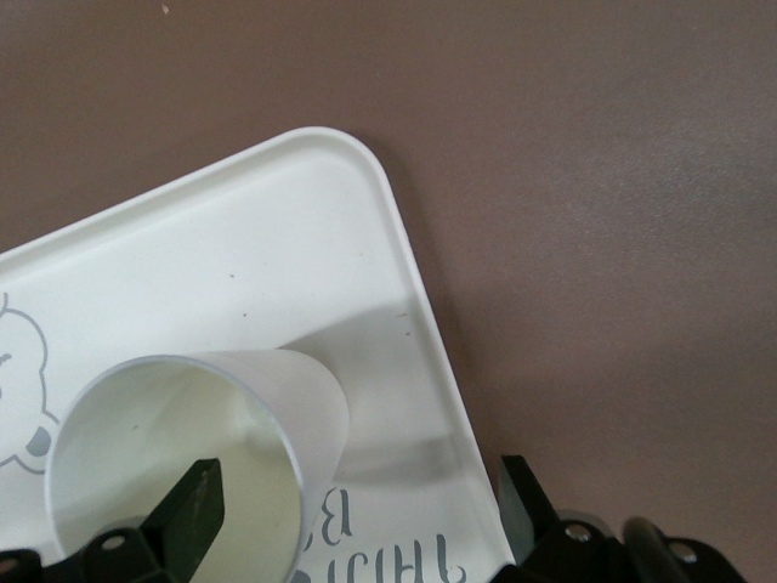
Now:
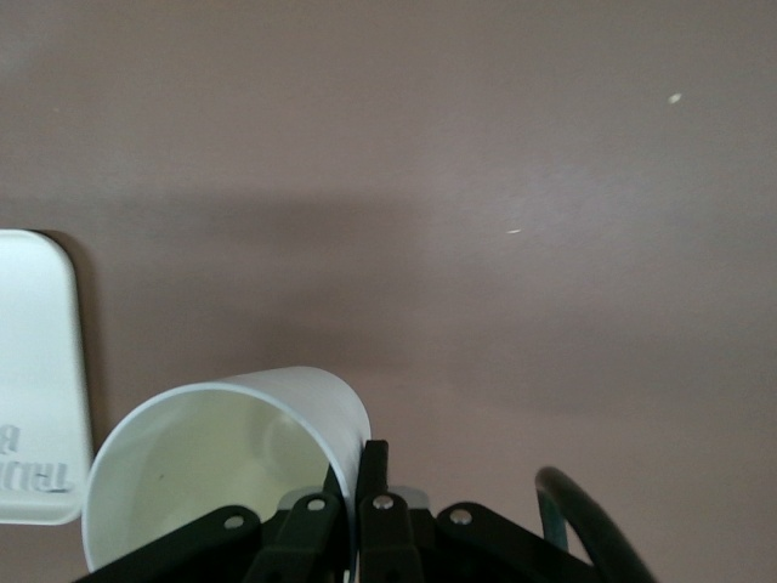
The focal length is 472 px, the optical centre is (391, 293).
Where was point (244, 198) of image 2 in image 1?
out of view
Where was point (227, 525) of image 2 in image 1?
on the gripper
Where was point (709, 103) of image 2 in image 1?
out of view
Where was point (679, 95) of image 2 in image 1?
out of view
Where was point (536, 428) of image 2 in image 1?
out of view
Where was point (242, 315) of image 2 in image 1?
[697, 148]
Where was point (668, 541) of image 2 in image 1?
out of view
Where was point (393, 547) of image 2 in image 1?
on the gripper
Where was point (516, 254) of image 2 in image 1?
out of view
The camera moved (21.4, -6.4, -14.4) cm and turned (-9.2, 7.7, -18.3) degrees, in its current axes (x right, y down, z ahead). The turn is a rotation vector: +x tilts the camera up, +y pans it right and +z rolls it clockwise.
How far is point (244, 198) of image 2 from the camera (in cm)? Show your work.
Same point in image 1: out of view, so can't triangulate
Estimated depth ≈ 31.8 cm
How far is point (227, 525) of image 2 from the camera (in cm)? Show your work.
Same point in image 1: it moves with the camera, so can't triangulate
Estimated depth ≈ 10.7 cm
